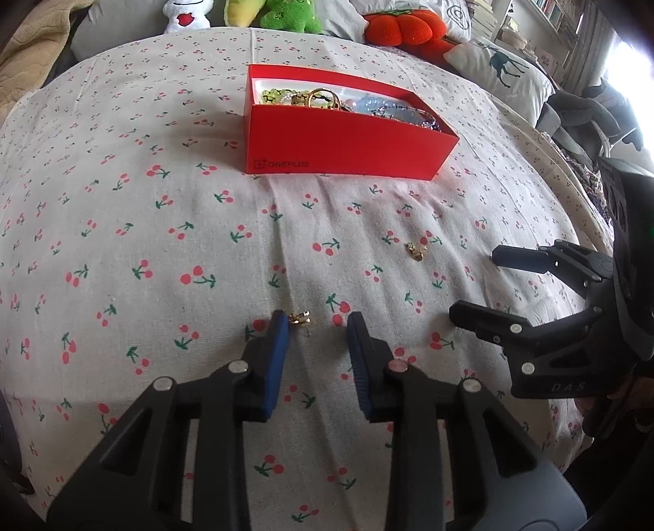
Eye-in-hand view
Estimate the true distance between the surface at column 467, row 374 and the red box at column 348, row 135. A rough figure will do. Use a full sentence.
distance from the surface at column 467, row 374 to the red box at column 348, row 135 is roughly 0.17 m
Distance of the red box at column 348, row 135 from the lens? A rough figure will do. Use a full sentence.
From the lens, the red box at column 348, row 135 is about 0.16 m away.
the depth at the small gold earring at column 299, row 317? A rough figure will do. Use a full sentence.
The small gold earring at column 299, row 317 sits 0.12 m from the camera.
